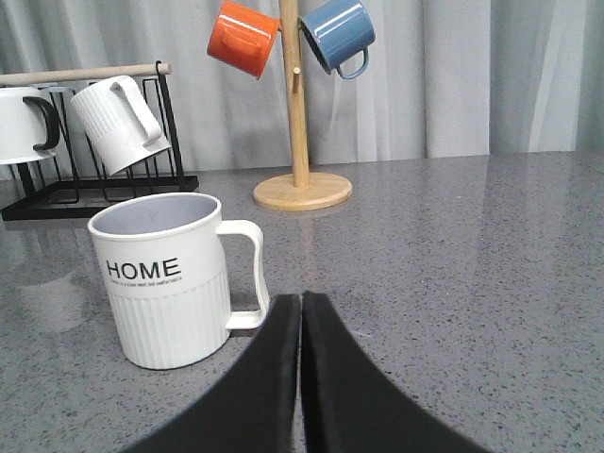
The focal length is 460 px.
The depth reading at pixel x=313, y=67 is seventy-two centimetres.
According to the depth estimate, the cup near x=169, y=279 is twenty-eight centimetres from the camera.
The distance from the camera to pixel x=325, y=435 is six centimetres.
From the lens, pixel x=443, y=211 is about fifty-three centimetres away.
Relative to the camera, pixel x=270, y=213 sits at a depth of fifty-seven centimetres.
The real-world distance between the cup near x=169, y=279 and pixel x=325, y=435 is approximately twenty-three centimetres.
